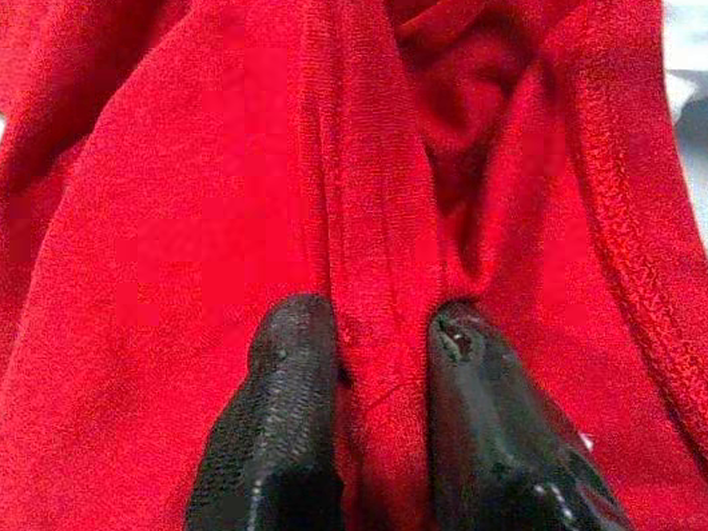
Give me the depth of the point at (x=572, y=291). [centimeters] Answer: Maybe 10.0 cm.
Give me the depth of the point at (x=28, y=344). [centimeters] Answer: Maybe 10.7 cm.
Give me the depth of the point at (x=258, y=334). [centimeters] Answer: Maybe 8.1 cm.
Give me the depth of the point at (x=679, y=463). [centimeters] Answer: Maybe 8.6 cm.
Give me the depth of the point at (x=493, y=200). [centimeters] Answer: Maybe 10.3 cm.
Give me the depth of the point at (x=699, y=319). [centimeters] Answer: Maybe 9.2 cm.
